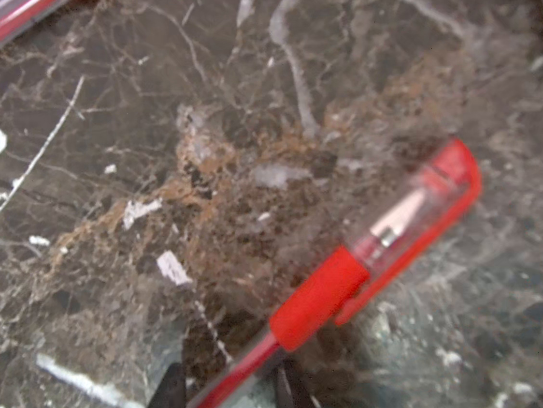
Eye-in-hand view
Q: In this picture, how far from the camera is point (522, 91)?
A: Relative to the camera, point (522, 91) sits at a depth of 89 millimetres.
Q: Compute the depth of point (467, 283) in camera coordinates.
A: In this image, the depth of point (467, 283) is roughly 98 millimetres.
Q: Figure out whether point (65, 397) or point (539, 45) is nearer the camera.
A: Point (539, 45) and point (65, 397) differ in depth, and the closer of them is point (539, 45).
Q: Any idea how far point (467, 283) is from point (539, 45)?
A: Point (539, 45) lies at a distance from point (467, 283) of about 59 millimetres.
